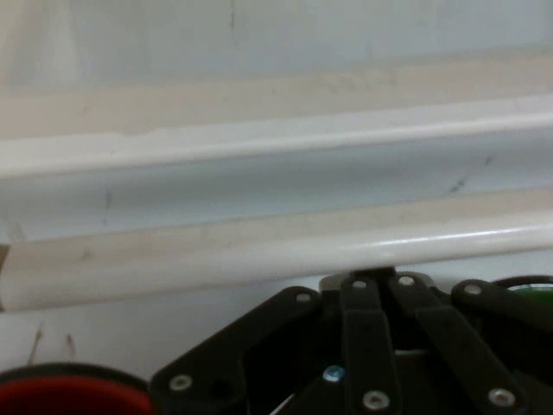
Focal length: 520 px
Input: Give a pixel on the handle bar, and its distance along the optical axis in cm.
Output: (260,255), 16.4 cm
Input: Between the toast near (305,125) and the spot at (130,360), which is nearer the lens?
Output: This photo doesn't show any toast.
